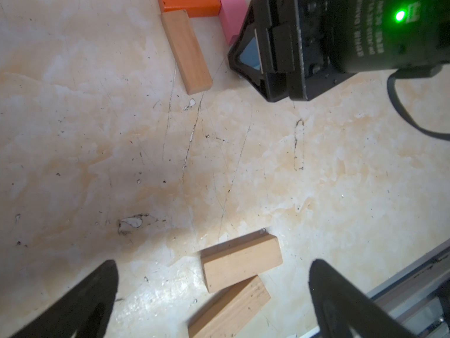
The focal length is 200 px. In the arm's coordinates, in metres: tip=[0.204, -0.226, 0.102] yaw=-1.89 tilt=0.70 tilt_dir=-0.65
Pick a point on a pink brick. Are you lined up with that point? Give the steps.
Pink brick: pixel (234, 4)
Spot straight below the gripper: (186, 236)
Offset right in the picture ≈ 0.043 m
Offset up in the picture ≈ 0.222 m
Picture right, in the arm's axes = (cos(yaw), sin(yaw)) = (cos(-1.89), sin(-1.89)) = (-0.314, -0.949)
Picture up, in the arm's axes = (-sin(yaw), cos(yaw)) = (0.949, -0.314)
Move = offset right × picture right + offset up × picture up = 0.043 × (-0.314, -0.949) + 0.222 × (0.949, -0.314) = (0.197, -0.111) m
Goal = tip + move = (0.204, -0.226) + (0.197, -0.111) = (0.401, -0.337) m
Distance to move = √(0.197² + (-0.111)²) = 0.226 m
Lined up (within 0.02 m)? 0.226 ≥ 0.02, so no
